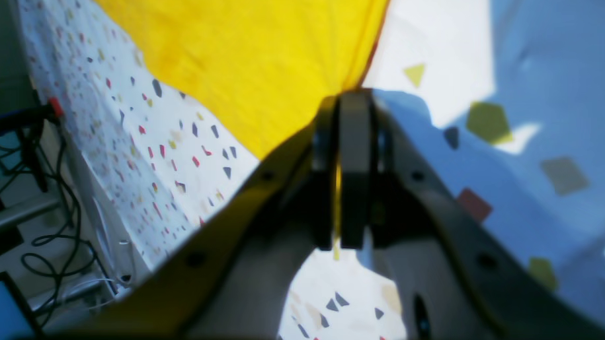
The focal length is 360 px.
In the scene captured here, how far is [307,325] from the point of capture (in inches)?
8.25

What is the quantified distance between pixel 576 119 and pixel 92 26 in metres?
0.36

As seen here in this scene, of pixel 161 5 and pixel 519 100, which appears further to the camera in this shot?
pixel 161 5

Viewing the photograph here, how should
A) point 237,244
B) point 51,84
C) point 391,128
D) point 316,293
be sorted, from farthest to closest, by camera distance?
point 51,84
point 316,293
point 391,128
point 237,244

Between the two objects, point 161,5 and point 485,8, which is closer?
point 485,8

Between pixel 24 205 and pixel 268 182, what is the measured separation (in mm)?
1334

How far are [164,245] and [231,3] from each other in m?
0.32

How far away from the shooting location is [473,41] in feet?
0.26

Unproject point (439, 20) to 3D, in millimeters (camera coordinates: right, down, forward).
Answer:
(34, -37, 84)

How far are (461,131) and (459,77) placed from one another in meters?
0.01

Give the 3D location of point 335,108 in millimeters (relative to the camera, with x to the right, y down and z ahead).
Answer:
(10, -18, 103)

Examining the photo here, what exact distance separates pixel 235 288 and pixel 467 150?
0.218ft

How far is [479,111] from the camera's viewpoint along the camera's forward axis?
85 millimetres

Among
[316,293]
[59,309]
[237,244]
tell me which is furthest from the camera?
[59,309]

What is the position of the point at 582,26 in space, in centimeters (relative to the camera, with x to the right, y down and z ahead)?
(5.5, -2.8, 6.2)

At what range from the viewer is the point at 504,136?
0.08m

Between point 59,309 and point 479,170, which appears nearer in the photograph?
point 479,170

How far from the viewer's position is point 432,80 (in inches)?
3.63

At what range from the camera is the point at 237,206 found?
7.8 centimetres

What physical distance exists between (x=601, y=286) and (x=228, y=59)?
0.16 meters

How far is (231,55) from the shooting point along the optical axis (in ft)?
0.53

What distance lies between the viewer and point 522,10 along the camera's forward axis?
0.226 feet

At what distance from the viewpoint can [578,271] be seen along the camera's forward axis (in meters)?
0.08
